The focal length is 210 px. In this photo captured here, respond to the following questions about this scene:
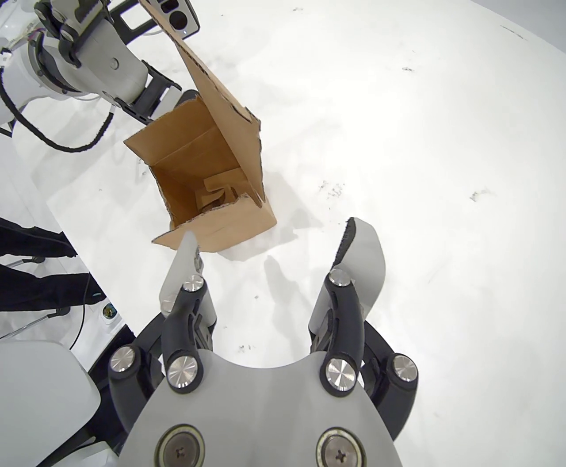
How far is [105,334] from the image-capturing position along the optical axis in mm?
624

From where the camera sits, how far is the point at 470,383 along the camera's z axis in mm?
171

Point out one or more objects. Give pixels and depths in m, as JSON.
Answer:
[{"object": "carton", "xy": [207, 171], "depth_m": 0.239}]

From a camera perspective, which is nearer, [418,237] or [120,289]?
[418,237]

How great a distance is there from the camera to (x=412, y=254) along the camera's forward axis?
0.202 meters

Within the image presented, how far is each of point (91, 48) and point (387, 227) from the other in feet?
0.975

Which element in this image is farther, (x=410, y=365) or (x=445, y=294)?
(x=445, y=294)

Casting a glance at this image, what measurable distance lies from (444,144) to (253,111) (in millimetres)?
223

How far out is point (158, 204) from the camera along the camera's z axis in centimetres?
27.7

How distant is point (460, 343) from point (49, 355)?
51.6 centimetres

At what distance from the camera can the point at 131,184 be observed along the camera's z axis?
0.961 ft

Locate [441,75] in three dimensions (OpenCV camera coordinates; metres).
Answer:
(0.200, -0.175, 0.222)

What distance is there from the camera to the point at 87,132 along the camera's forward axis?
331 mm

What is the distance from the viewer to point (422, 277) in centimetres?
19.7

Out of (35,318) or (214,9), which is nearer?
(214,9)

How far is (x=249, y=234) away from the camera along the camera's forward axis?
0.743 feet

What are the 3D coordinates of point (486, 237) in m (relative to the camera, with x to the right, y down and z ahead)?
(0.211, 0.011, 0.188)

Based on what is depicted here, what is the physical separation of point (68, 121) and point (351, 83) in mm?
456
